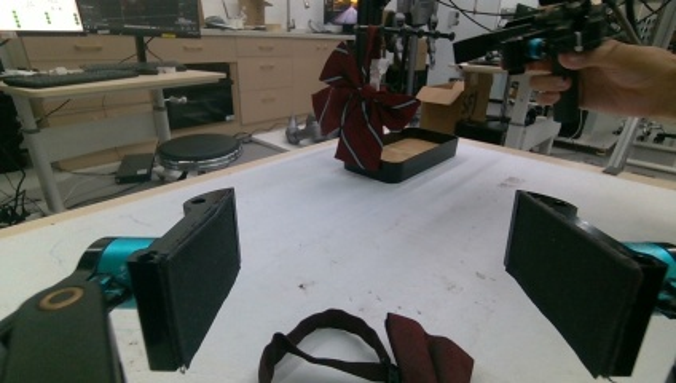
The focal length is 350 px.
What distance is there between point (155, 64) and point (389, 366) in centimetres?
189.6

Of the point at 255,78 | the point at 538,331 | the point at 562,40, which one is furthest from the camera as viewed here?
the point at 255,78

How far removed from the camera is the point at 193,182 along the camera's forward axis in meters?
0.447

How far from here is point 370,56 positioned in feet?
1.430

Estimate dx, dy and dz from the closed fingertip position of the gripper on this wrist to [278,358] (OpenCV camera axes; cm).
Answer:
(-4.4, 8.8, 8.4)

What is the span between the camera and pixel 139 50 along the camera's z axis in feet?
5.723

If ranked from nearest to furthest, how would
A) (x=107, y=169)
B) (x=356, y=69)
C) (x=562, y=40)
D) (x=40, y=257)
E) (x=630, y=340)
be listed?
(x=630, y=340), (x=40, y=257), (x=562, y=40), (x=356, y=69), (x=107, y=169)

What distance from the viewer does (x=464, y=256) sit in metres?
0.309

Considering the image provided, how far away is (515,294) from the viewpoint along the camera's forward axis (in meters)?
0.263

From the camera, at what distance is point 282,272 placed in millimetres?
281

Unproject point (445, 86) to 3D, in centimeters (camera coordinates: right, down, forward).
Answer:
(74.9, -72.8, 240.8)

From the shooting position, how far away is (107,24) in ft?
5.022

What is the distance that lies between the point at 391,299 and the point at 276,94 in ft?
9.921

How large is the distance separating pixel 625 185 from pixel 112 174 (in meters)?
2.421

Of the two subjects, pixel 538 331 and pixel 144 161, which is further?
pixel 144 161

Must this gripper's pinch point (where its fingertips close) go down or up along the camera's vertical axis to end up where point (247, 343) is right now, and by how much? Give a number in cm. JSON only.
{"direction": "down", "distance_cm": 8.7}

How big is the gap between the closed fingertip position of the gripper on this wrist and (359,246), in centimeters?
21.0

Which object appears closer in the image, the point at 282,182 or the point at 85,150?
the point at 282,182

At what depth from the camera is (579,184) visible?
0.477 meters

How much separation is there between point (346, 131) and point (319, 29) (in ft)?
11.386

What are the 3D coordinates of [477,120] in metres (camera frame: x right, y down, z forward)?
(0.966, -0.492, 2.393)

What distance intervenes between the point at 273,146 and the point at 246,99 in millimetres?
536

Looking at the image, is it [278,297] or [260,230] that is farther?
[260,230]

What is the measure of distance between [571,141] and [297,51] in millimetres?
2494

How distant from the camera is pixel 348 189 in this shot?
0.437 meters

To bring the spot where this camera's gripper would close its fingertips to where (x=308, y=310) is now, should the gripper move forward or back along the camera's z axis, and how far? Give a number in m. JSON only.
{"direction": "forward", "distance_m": 0.129}

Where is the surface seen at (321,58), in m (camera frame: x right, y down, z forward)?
(-0.161, -1.272, 3.302)
